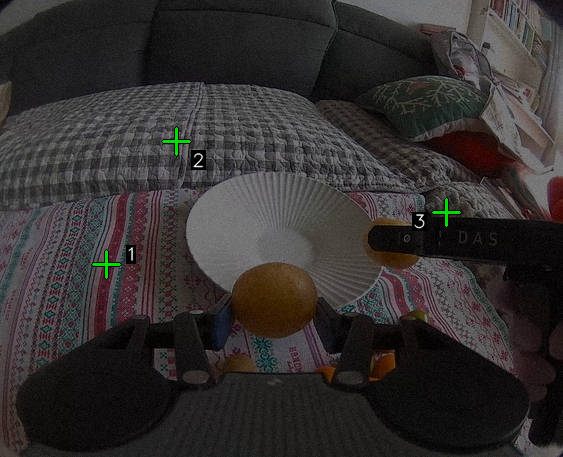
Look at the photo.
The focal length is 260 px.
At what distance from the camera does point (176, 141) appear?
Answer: ~34.3 centimetres
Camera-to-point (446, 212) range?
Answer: ~38.3 centimetres
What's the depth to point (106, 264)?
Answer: ~23.9 centimetres
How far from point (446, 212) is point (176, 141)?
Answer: ~45.3 centimetres
